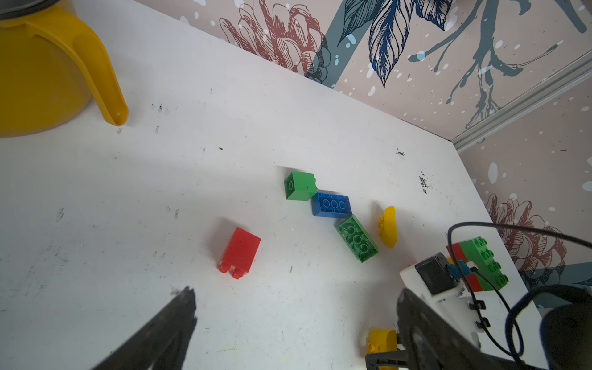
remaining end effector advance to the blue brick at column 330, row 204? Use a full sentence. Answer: The gripper's remaining advance to be level with the blue brick at column 330, row 204 is 22.0 cm.
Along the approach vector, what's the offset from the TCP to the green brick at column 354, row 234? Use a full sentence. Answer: The approach-axis offset between the TCP and the green brick at column 354, row 234 is 19.7 cm.
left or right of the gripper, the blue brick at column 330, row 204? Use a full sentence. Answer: The lateral correction needed for the blue brick at column 330, row 204 is to the right.
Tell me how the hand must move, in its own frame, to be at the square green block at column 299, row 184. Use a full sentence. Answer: Move the gripper 0.7 cm right, 5.6 cm down and 21.2 cm forward.
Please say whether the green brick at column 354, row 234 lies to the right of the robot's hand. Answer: Yes.
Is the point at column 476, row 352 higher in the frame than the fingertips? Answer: No.
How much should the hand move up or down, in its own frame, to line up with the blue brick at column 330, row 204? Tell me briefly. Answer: It's 9.5 cm down.
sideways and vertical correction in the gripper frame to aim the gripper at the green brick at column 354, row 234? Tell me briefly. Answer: It's 9.6 cm right and 13.3 cm down.
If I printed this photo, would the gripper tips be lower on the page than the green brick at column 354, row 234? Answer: Yes.
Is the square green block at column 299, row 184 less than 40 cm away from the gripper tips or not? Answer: Yes.
